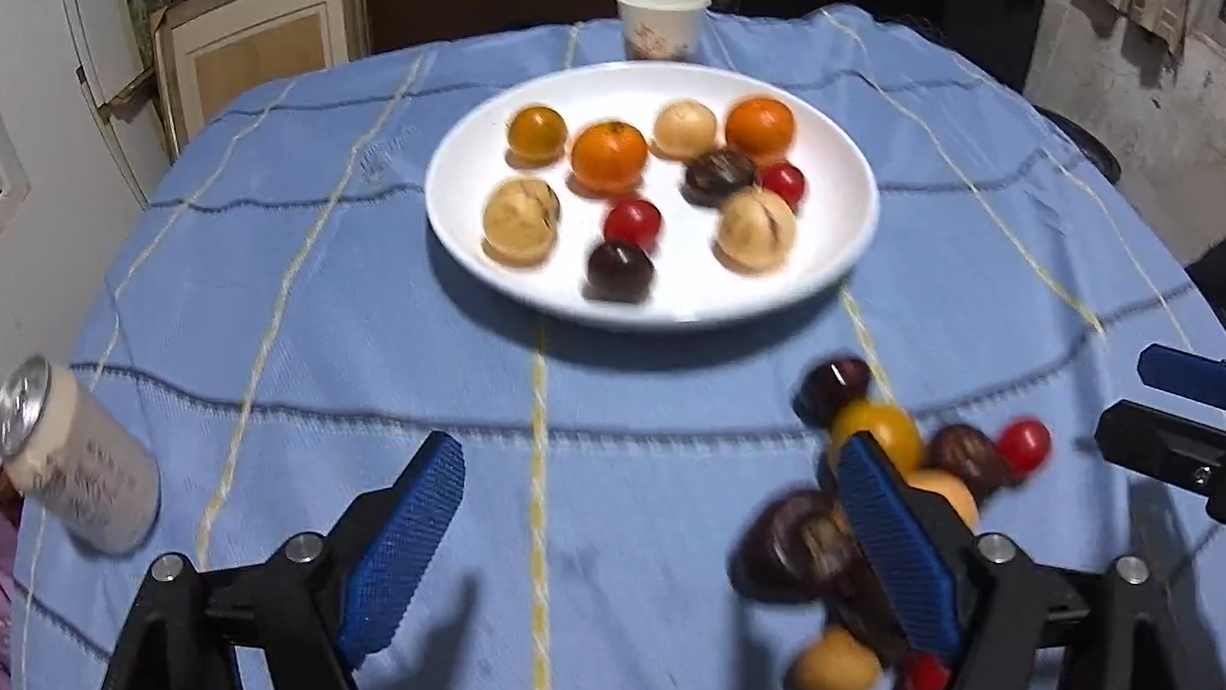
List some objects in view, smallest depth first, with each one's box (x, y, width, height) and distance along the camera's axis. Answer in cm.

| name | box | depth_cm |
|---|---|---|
| dark brown chestnut | [730, 488, 134, 116] | 16.3 |
| dark brown chestnut | [927, 424, 95, 81] | 18.3 |
| red cherry tomato | [997, 418, 54, 58] | 18.7 |
| dark brown chestnut | [793, 354, 79, 76] | 20.6 |
| dark brown chestnut | [587, 241, 67, 62] | 23.5 |
| beige round fruit | [483, 178, 77, 88] | 24.7 |
| beige round fruit | [716, 189, 81, 84] | 25.2 |
| red cherry tomato | [603, 199, 60, 52] | 25.9 |
| red cherry tomato | [757, 161, 50, 51] | 28.7 |
| white oval plate | [424, 62, 455, 268] | 29.0 |
| dark brown chestnut | [683, 149, 74, 58] | 29.4 |
| beige round fruit | [652, 99, 66, 62] | 32.4 |

